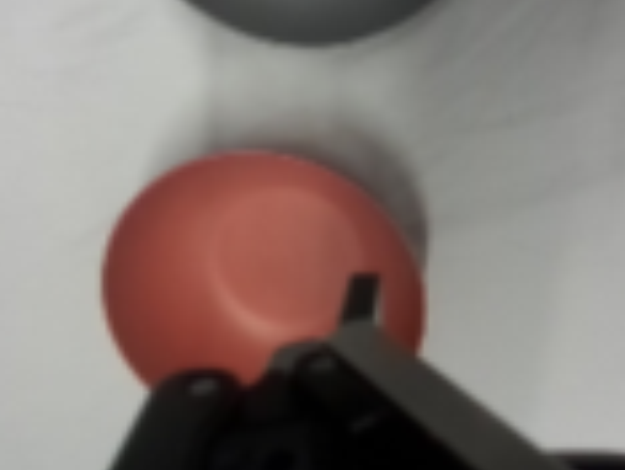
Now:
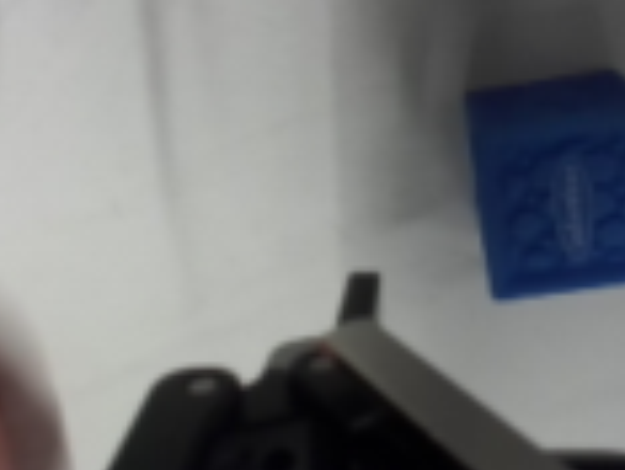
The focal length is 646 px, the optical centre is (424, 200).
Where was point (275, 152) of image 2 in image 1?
out of view
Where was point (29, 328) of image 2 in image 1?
[423, 198]
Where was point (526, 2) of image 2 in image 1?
out of view
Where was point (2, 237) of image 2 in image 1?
[426, 132]
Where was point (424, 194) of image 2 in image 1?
out of view
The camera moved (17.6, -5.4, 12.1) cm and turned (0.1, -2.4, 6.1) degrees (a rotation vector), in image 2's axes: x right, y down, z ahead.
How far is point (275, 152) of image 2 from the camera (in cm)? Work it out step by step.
Same point in image 1: out of view, so can't triangulate
Depth ≈ 23.4 cm
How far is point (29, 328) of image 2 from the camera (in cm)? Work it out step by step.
Same point in image 1: (423, 198)
Lens distortion: small
With the camera's turn undone = (423, 198) rotated by (-0.1, 2.4, -6.1) degrees = (450, 198)
Disparity in x = 450 − 29 = 421 px
Pixels from centre = 450 − 424 = 26 px
Depth = (focal length × move right − pixels from centre × move ahead) / disparity = (646 × 17.6 − 26 × 12.1) / 421 = (11369.6 − 314.6) / 421 = 11055 / 421 = 26.3 cm
